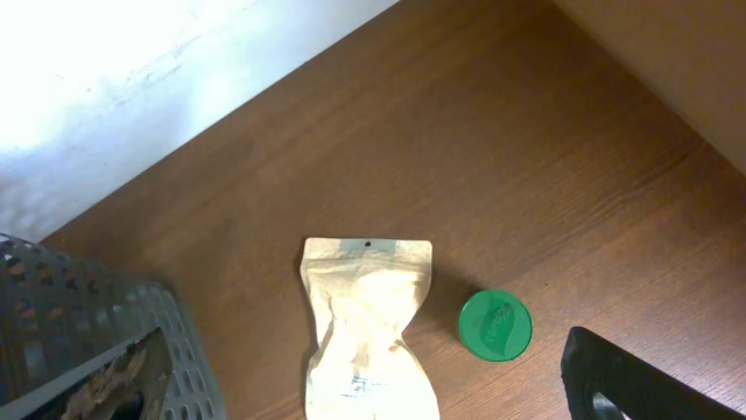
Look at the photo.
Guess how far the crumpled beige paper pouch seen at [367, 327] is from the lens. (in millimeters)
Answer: 408 millimeters.
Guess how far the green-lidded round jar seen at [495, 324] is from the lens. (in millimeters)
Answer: 347 millimeters.
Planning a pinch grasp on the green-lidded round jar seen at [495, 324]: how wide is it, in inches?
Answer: 2.6 inches.
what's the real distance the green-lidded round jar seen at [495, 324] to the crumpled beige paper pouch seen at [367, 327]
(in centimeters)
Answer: 13.5 centimeters.
